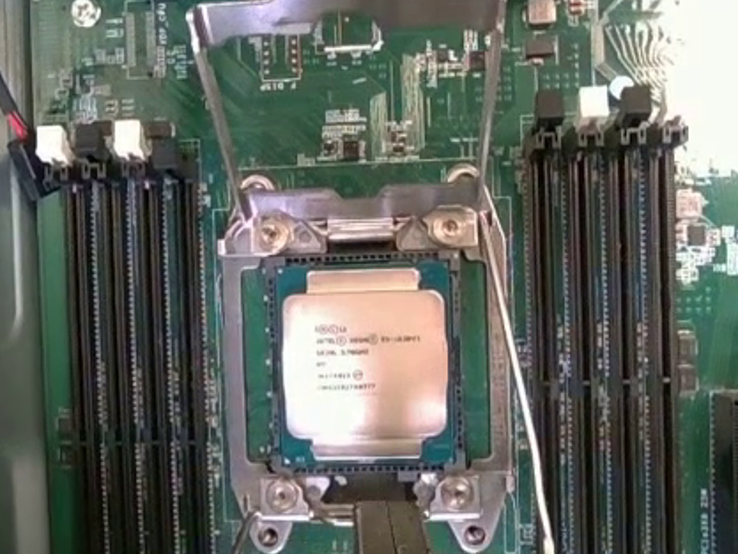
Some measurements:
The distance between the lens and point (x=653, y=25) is 192 mm.
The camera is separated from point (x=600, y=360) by 184 mm.
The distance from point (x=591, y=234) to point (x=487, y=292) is 31 mm.
